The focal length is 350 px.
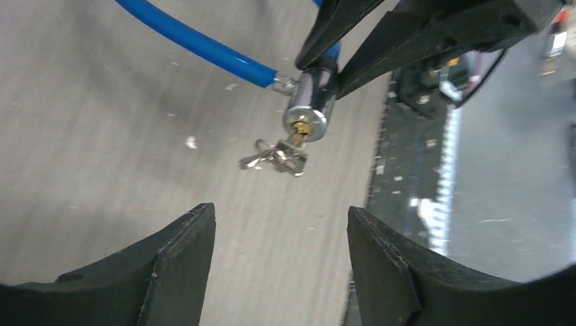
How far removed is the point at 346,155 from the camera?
1.226 ft

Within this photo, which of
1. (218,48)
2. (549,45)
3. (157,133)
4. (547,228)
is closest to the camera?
(218,48)

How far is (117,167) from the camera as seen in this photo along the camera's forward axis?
0.853ft

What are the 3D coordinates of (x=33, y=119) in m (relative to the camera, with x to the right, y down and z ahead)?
(-0.174, -0.030, 0.239)

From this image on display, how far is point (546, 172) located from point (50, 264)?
2.237ft

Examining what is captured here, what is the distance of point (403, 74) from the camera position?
430 millimetres

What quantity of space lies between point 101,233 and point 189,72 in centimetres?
14.6

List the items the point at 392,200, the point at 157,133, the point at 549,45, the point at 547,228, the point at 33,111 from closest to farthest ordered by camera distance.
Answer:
the point at 33,111, the point at 157,133, the point at 392,200, the point at 547,228, the point at 549,45

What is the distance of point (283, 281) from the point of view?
313 mm

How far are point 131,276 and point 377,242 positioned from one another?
63 mm

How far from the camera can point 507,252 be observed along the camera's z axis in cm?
48.8

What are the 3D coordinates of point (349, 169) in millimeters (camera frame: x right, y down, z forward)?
(65, 7, 373)

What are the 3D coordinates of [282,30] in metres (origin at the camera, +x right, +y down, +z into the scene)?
(-0.005, -0.134, 0.359)

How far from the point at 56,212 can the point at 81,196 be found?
1.8cm

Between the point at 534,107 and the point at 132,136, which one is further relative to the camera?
the point at 534,107

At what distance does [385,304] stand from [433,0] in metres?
0.152

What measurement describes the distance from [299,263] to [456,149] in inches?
11.02

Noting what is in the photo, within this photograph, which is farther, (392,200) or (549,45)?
(549,45)

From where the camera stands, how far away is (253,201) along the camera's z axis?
31.1 centimetres

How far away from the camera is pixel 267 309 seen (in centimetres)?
30.1

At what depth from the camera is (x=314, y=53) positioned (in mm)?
201

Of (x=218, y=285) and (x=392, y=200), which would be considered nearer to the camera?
(x=218, y=285)

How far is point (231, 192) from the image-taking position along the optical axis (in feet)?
0.991
